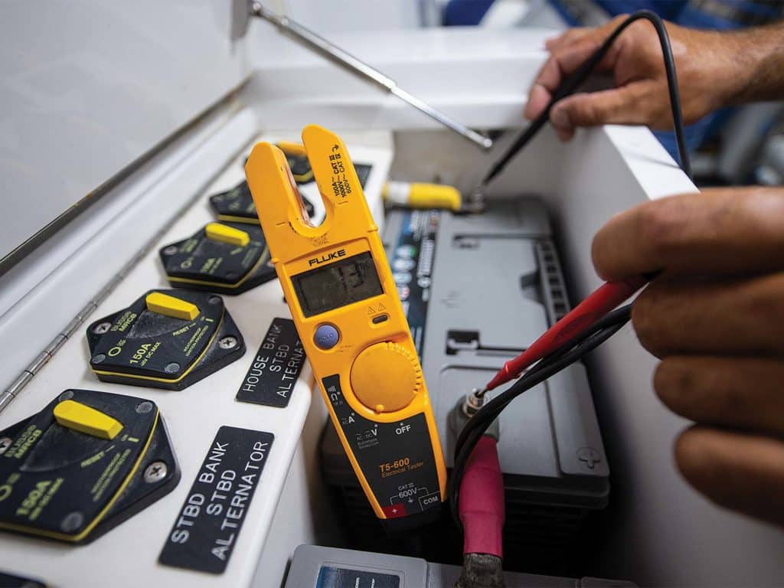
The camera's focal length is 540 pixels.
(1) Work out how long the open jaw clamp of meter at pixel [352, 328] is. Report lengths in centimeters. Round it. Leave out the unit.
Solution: 20
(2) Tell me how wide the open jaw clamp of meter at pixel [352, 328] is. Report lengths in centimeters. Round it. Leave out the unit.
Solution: 5
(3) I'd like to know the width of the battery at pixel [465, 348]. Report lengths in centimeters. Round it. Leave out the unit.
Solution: 18
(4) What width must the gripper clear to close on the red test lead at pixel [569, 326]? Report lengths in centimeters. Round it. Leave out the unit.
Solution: 1
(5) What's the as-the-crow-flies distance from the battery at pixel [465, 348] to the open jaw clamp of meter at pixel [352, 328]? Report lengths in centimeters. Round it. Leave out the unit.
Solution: 12
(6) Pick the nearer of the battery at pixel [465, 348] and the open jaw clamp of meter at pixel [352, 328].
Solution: open jaw clamp of meter
